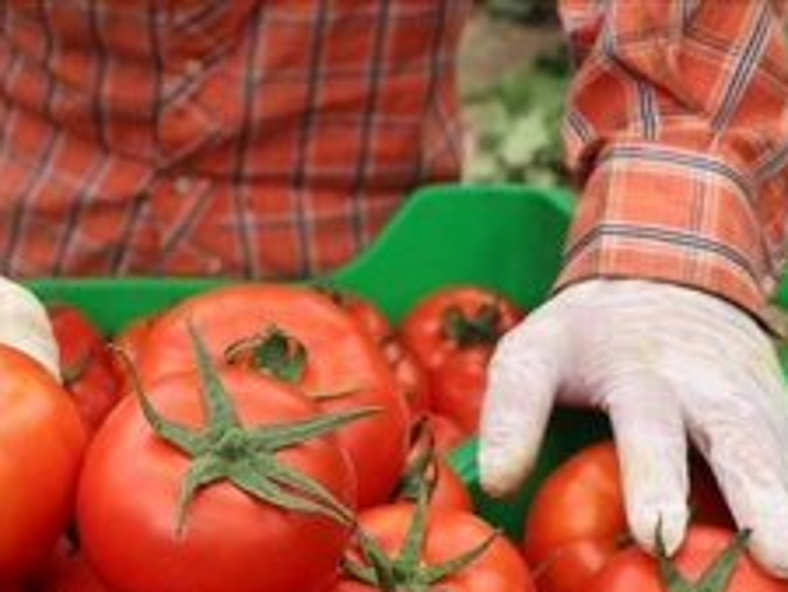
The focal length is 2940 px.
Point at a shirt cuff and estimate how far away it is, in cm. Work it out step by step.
Pixel: (674, 225)
Edges: (579, 197), (782, 264)
Apparent span = √((782 - 579)² + (264 - 197)²) = 214 px
Physical span ≈ 7.1 cm
Depth = focal length · physical span / apparent span = 2940 · 7.1 / 214 = 97.5 cm
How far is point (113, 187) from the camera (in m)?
1.209
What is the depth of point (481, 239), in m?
1.178
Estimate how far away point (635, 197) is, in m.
0.977
